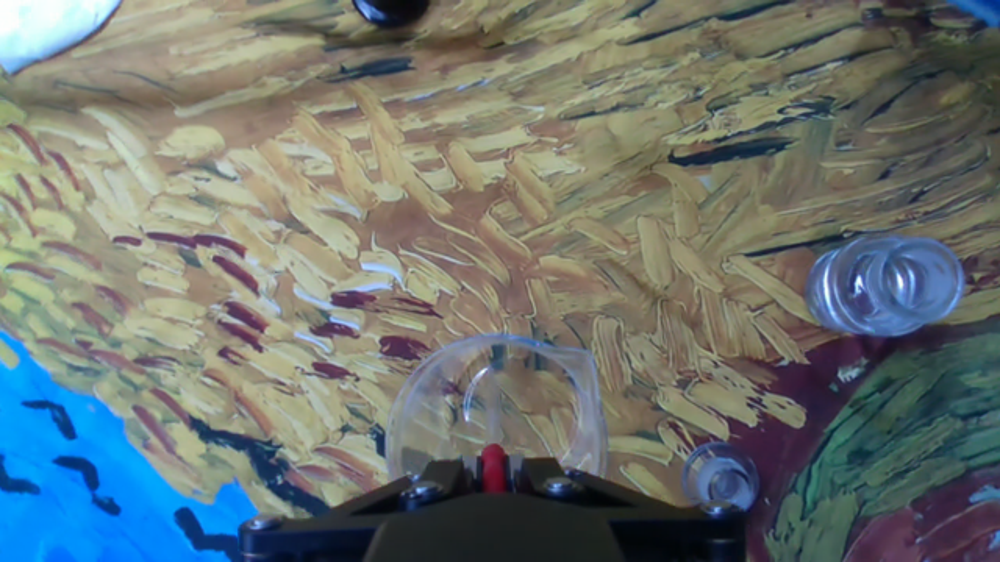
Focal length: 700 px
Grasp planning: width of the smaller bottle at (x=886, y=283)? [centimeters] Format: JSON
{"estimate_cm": 4.6}
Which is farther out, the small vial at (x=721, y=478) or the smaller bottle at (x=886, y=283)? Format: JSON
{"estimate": "small vial"}
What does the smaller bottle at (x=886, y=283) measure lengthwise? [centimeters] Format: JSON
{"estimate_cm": 7.3}
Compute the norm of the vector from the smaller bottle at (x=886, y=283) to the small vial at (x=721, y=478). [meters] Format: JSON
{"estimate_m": 0.127}
